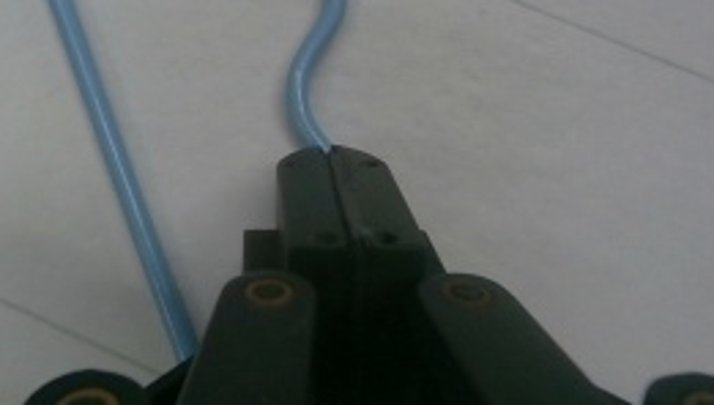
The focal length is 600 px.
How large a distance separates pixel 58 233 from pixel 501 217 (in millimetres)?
84

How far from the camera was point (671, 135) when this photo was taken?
0.122 m

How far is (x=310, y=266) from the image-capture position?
0.237ft

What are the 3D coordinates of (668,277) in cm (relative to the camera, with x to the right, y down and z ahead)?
(5.7, 1.4, 12.0)

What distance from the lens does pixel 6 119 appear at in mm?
106

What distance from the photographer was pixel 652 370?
0.118 meters

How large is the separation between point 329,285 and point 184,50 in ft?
0.208

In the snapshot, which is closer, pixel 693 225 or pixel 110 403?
pixel 110 403

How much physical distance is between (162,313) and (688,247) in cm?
9.8

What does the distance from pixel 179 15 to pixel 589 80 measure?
0.081 m

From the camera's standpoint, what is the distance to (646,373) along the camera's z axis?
11.7 cm

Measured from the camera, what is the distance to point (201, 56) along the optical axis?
4.41 inches

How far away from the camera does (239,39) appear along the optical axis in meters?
0.113

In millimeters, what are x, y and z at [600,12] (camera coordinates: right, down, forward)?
(47, -38, 123)

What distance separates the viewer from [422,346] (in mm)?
66

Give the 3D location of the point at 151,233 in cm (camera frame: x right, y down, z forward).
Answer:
(-3.9, 0.6, 10.8)

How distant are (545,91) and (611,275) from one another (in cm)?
3.6

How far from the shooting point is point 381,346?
75mm
